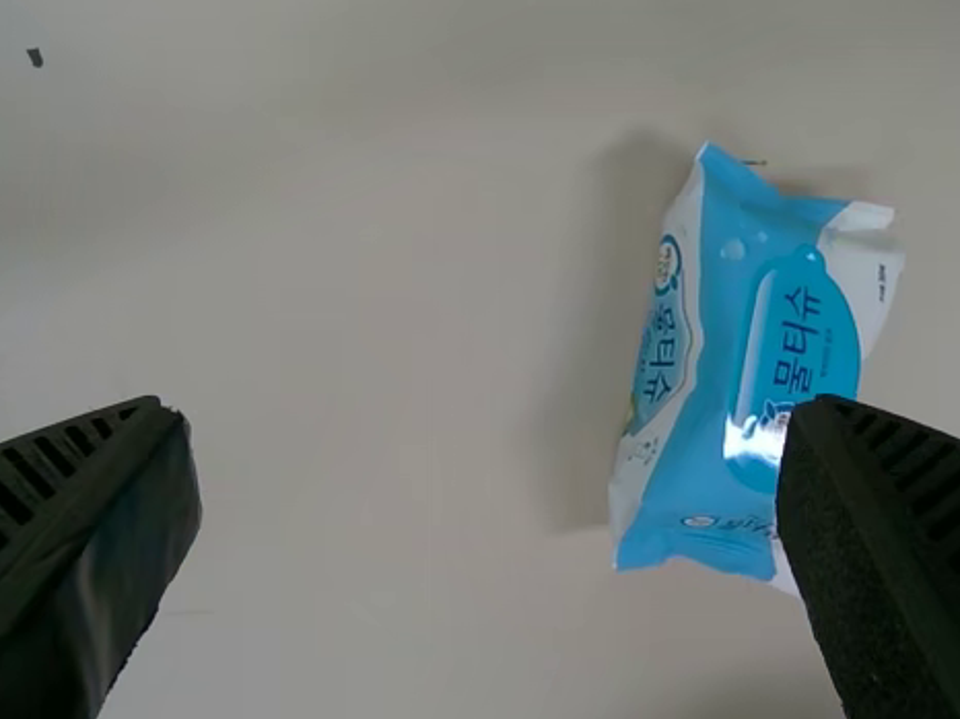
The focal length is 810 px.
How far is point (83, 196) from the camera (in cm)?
26.8
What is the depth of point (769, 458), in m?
0.256
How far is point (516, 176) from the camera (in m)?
0.299
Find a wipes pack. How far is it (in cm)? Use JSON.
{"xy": [750, 371], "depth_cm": 25.7}
